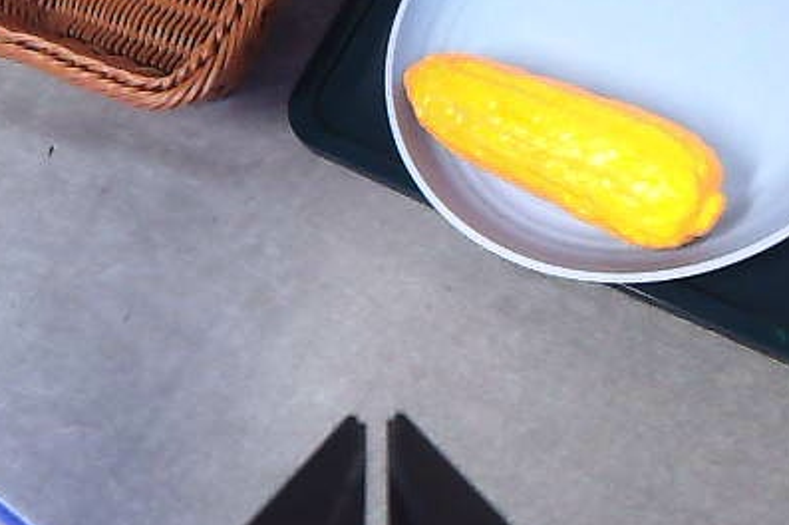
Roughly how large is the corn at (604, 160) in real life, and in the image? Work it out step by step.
Real span ≈ 13.5 cm
Edge pixels: (410, 68), (721, 215)
Span in the image = √((721 - 410)² + (215 - 68)²) = 344 px
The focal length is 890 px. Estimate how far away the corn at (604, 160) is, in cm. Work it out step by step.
Distance from the camera = focal length · real span / span in the image = 890 · 13.5 / 344 = 34.9 cm
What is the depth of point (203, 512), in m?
0.372
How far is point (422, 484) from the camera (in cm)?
9.7
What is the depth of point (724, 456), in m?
0.319
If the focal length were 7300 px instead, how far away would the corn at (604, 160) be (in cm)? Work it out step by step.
Distance from the camera = focal length · real span / span in the image = 7300 · 13.5 / 344 = 286.5 cm
